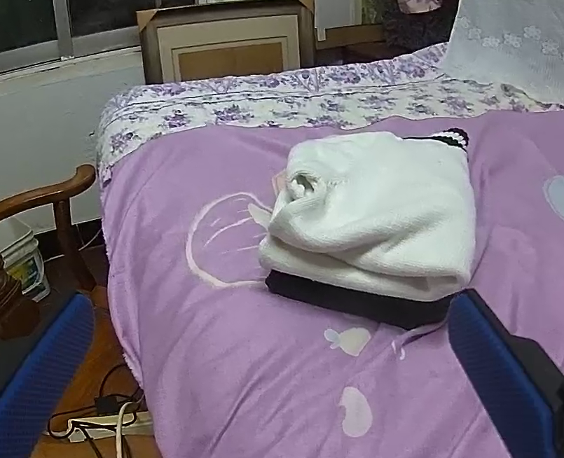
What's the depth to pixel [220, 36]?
1434 mm

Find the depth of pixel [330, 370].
322 mm

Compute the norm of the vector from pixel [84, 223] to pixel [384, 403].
1567 mm

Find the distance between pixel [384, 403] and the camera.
293 mm

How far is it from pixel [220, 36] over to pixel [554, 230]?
1323 mm

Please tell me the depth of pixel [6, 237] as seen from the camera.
1358 mm

